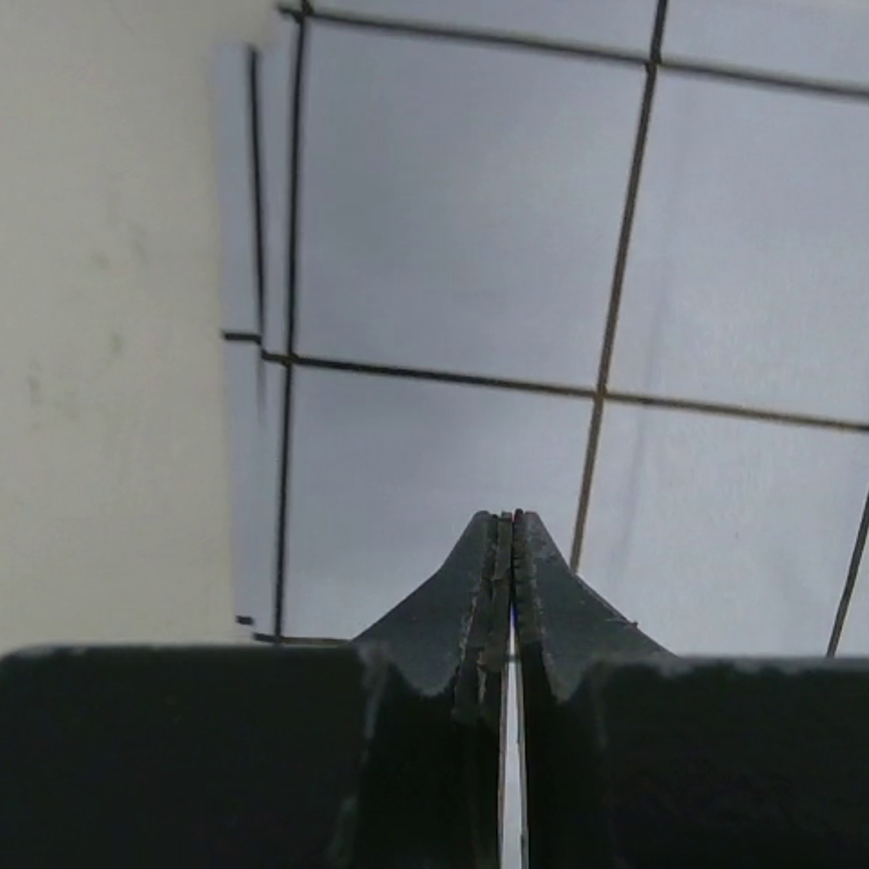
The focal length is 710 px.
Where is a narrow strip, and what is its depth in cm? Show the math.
Position in the image: (248, 272)
Endpoints: (230, 44), (240, 332)
Size in the image = sqrt((240 - 230)^2 + (332 - 44)^2) = 288 px
Actual size ≈ 6.8 cm
Depth = focal length * actual size / size in the image = 710 * 6.8 / 288 = 16.8 cm
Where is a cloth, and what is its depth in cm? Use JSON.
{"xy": [746, 272], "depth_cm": 18.3}
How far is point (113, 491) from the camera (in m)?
0.193
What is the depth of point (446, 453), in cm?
19.4
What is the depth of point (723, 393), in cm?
19.1
